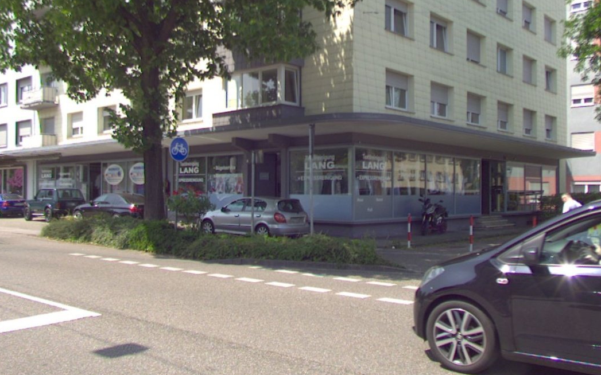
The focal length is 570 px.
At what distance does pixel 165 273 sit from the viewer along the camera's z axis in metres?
11.3

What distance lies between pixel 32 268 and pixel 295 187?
1117cm

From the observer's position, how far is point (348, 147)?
777 inches

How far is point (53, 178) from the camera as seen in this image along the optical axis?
37275mm

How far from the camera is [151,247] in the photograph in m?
13.9

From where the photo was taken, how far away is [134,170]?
28359mm

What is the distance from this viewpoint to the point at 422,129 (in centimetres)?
1918

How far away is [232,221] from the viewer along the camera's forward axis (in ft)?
60.3

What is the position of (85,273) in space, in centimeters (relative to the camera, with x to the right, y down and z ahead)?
(-418, 164, 1103)

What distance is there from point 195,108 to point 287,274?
15.9m

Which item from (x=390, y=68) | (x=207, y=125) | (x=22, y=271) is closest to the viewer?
(x=22, y=271)

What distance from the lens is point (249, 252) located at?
1252cm

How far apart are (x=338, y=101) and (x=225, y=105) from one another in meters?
4.99

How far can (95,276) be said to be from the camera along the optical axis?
35.3ft

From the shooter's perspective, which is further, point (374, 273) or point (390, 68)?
point (390, 68)

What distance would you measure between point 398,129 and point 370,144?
2.11m

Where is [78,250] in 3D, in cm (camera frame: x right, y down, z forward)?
(-614, 170, 1569)

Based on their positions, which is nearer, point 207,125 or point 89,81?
point 89,81

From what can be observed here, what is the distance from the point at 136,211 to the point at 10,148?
2131cm

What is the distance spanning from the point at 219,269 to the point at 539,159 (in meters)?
24.4

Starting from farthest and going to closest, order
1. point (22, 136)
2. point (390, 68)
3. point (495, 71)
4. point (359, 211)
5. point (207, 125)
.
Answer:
1. point (22, 136)
2. point (495, 71)
3. point (207, 125)
4. point (390, 68)
5. point (359, 211)

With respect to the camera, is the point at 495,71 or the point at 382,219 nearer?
the point at 382,219

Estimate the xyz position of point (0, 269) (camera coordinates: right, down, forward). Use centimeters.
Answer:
(-613, 164, 1153)
